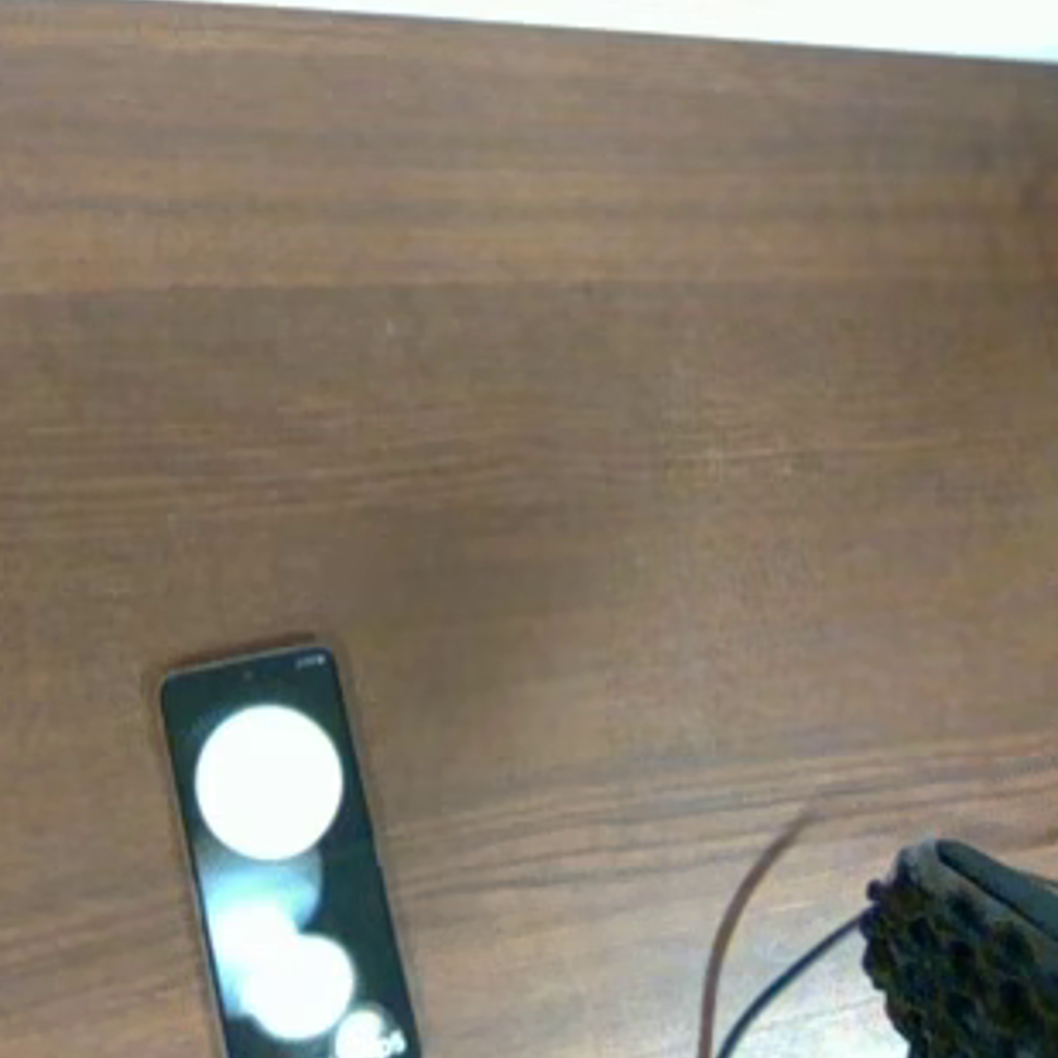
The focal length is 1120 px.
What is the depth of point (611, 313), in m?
0.540
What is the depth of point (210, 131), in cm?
50.3
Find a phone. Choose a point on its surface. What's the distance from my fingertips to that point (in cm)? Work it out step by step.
Where the fingertips would meet: at (377, 892), depth ≈ 9.5 cm
Phone: at (261, 741), depth ≈ 42.8 cm
Forward = object depth − fingertip depth = 42.8 − 9.5 = 33.3 cm
Right of the fingertips ≈ -4.8 cm
Down from the fingertips ≈ 5.9 cm
Total distance = √(forward² + right² + down²) = √(33.3² + (-4.8)² + 5.9²) = 34.2 cm
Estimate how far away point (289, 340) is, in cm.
48.6
